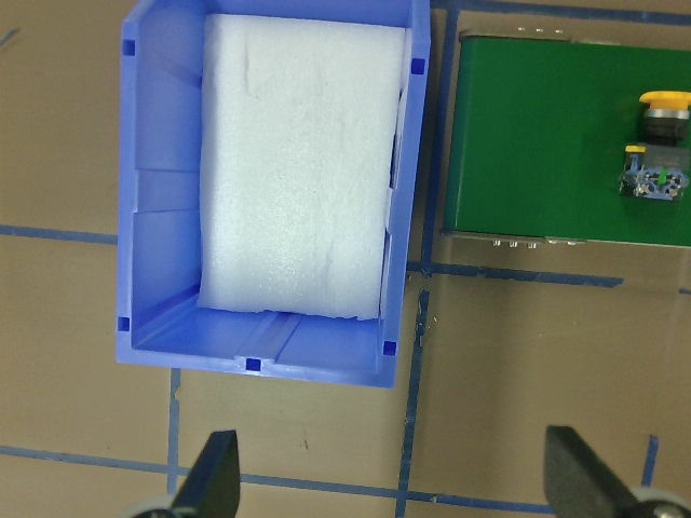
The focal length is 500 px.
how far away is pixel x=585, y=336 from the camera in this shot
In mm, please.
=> 478 millimeters
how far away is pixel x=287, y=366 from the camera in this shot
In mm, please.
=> 354 millimeters
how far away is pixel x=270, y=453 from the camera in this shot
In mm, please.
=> 514 millimeters
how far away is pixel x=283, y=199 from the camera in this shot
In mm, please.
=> 443 millimeters
